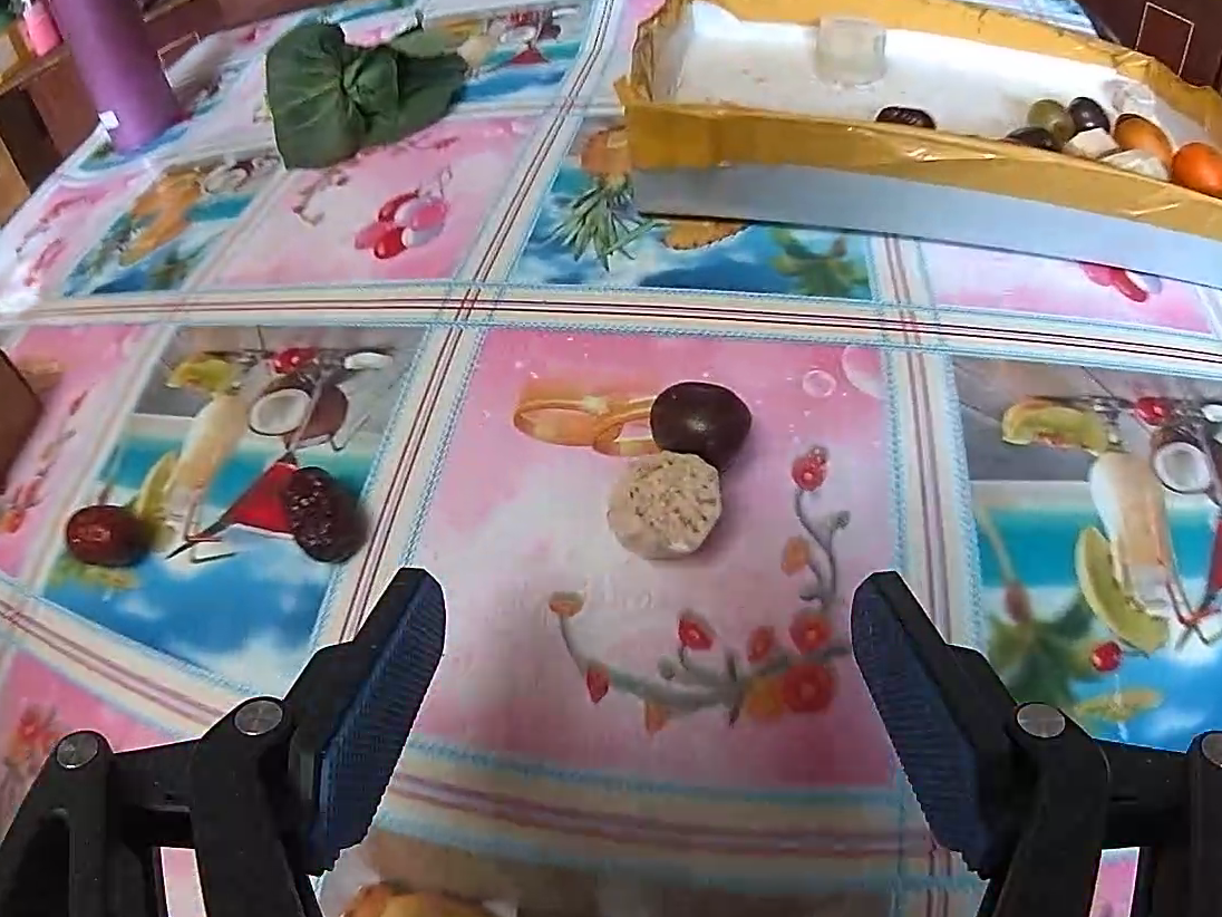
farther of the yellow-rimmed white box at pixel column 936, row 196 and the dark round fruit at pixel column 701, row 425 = yellow-rimmed white box
